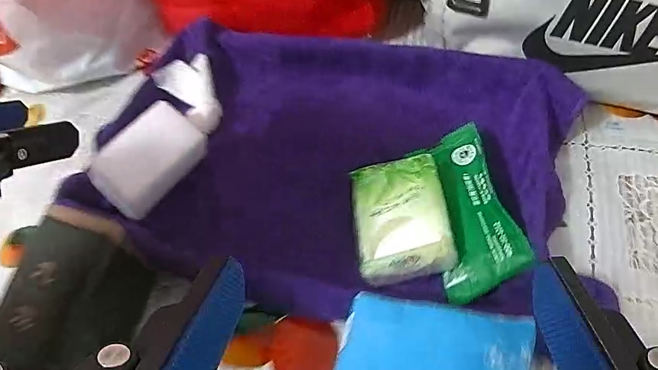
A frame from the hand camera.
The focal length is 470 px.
Wedging a spacer between the light green tissue pack and the white sponge block located at <147, 164>, should it be placed just left or right of the white sponge block located at <147, 164> in the image?
right

If I put my fingers on the left side of the white sponge block located at <147, 164>, from the camera's view, are they between the white sponge block located at <147, 164> and the light green tissue pack?
no

Pulling the dark green sachet located at <483, 216> toward the side edge of the photo it's farthest from: left or right?
left

